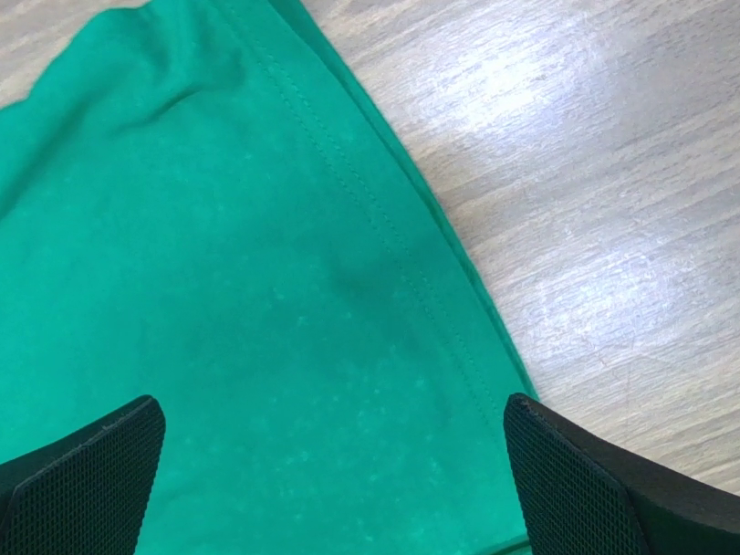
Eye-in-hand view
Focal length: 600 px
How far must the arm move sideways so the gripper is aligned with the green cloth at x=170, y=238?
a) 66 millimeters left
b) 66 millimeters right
a) 66 millimeters left
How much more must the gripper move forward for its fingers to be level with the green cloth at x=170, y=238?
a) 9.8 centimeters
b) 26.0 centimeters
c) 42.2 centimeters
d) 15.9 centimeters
a) 9.8 centimeters
